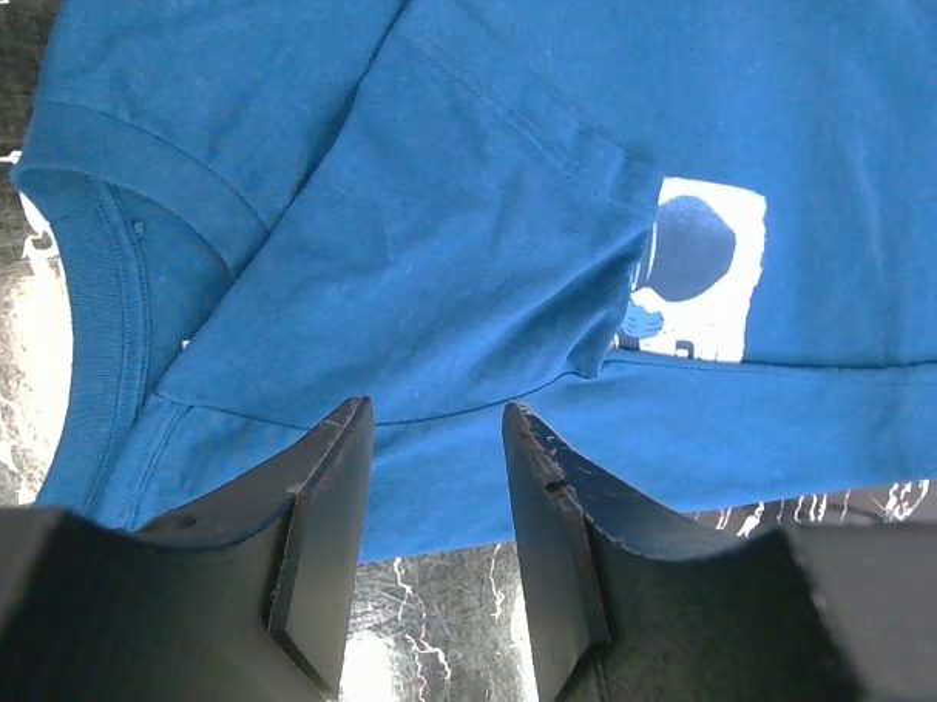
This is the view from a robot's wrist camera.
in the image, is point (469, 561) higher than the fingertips No.
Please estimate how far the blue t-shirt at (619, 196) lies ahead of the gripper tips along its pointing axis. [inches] About 6.7 inches.
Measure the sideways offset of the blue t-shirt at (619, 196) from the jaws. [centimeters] Right by 8.9 centimeters.
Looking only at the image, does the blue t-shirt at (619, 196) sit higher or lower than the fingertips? Higher.
